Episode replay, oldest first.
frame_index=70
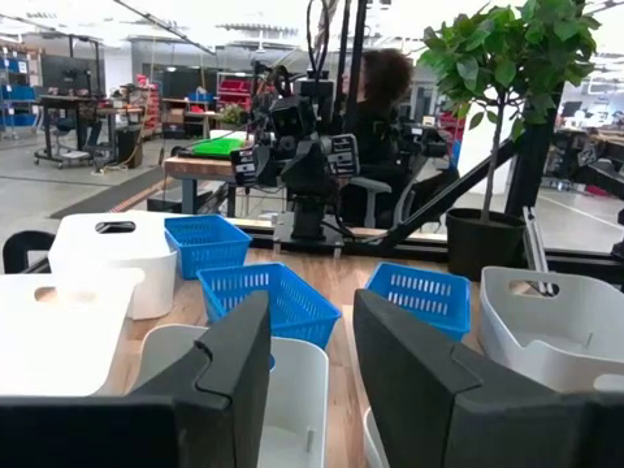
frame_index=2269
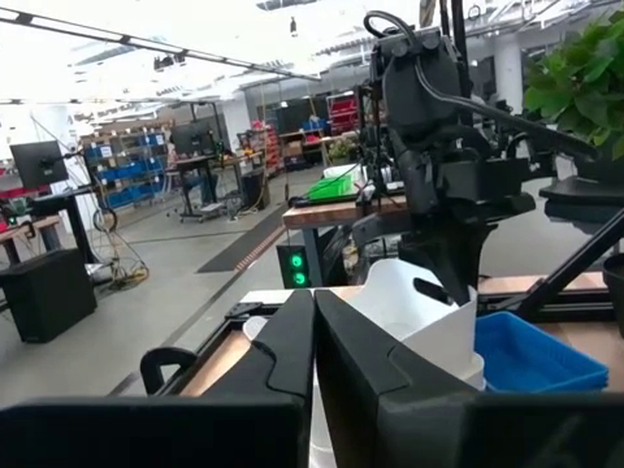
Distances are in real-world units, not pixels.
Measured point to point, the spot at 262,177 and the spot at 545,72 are 5161 mm apart.
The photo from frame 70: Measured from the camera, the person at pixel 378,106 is 707 mm away.
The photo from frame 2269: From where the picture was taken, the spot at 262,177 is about 5570 mm away.
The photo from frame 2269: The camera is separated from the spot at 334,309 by 91 mm.
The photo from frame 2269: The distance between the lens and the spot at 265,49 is 5115 mm.
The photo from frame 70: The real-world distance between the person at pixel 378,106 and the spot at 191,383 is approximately 700 mm.
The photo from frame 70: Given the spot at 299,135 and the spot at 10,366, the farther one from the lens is the spot at 299,135.
